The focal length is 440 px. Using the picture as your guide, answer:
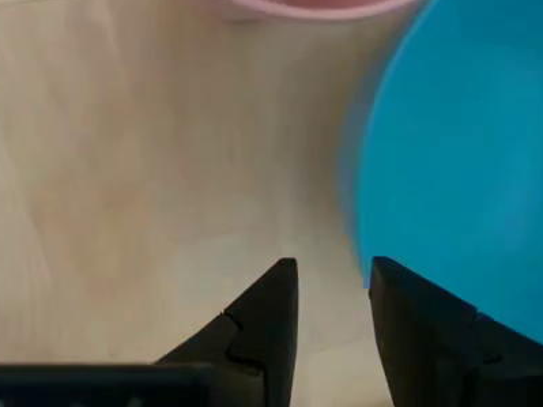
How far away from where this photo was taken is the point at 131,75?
16.3 centimetres

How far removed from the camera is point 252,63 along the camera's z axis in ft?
0.562

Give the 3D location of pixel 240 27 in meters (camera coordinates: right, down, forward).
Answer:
(-0.012, -0.067, 0.167)

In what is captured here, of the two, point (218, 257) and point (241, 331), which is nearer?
point (241, 331)

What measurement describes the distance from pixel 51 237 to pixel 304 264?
0.104 m

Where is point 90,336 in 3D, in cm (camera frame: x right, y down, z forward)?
(-7.5, 5.5, 18.5)

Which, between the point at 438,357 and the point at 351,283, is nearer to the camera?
the point at 438,357

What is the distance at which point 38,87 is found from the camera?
0.519 feet

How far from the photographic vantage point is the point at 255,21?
167 millimetres

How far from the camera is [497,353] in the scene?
0.194 ft

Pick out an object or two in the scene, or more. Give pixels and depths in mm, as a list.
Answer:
- blue bowl [532,143]: 191 mm

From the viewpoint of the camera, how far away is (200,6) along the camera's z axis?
0.162 metres

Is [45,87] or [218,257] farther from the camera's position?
[218,257]

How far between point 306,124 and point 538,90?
0.332 ft

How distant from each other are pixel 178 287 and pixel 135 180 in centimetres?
4.9

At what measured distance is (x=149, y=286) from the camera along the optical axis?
0.606 ft

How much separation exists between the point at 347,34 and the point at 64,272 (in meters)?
0.148

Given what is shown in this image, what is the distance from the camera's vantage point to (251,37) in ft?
0.553
